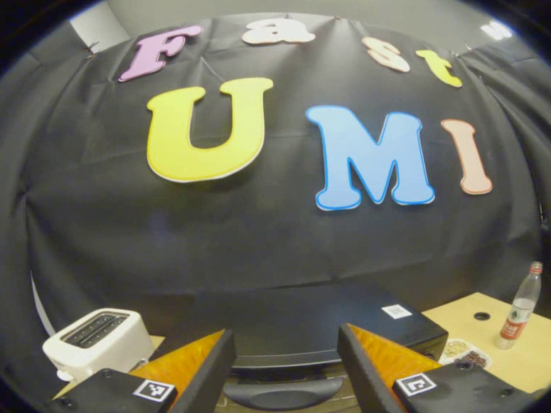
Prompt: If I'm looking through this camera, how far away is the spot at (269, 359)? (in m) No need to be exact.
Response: 0.18 meters

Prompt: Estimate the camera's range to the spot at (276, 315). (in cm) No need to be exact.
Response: 29 centimeters

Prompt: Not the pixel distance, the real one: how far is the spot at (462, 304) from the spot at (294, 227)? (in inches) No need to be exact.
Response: 24 inches

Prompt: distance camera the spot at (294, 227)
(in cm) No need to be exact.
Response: 51 centimeters

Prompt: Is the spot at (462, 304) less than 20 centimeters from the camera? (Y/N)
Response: N

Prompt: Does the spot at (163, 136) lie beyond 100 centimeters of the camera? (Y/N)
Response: N

